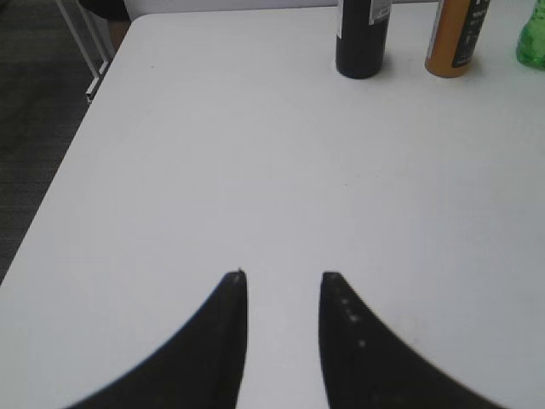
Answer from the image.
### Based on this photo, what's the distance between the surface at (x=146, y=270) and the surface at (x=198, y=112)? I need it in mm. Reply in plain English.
Estimated: 212 millimeters.

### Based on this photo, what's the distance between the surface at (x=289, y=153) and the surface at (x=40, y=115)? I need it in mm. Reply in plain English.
Estimated: 1550 millimeters.

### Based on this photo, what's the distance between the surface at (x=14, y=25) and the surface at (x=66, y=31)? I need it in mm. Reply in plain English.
Estimated: 322 millimeters.

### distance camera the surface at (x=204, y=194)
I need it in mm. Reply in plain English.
About 419 millimeters from the camera.

